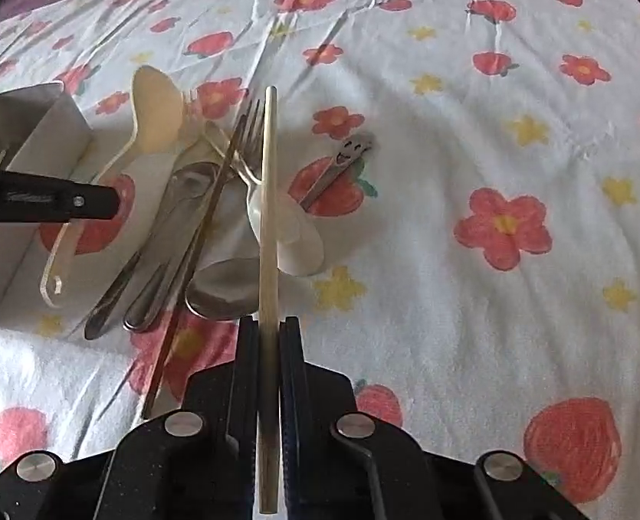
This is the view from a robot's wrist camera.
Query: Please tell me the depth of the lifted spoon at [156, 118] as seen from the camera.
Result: 29.3 centimetres
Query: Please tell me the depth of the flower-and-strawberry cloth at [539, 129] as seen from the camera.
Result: 28.5 centimetres
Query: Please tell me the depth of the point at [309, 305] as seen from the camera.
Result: 23.8 centimetres
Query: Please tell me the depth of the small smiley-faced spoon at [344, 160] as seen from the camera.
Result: 29.3 centimetres
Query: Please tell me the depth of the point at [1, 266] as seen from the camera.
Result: 26.7 centimetres
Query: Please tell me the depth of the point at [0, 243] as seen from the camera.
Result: 26.4 centimetres
